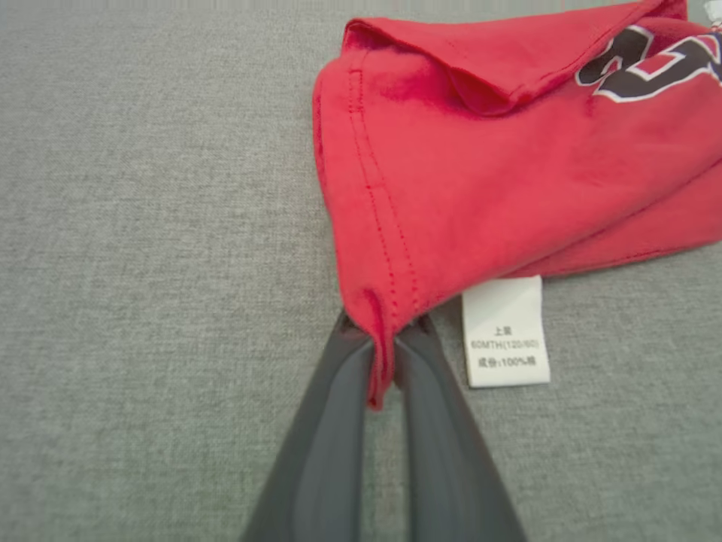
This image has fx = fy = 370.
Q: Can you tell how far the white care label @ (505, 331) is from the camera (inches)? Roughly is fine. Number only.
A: 4
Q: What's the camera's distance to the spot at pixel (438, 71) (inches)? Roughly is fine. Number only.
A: 6
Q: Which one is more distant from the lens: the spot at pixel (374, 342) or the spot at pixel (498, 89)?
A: spot at pixel (498, 89)
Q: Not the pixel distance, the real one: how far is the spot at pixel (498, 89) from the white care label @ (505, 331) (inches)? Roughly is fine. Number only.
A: 4
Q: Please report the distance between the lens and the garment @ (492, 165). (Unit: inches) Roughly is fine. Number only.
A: 5
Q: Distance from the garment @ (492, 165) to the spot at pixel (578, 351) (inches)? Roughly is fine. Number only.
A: 3
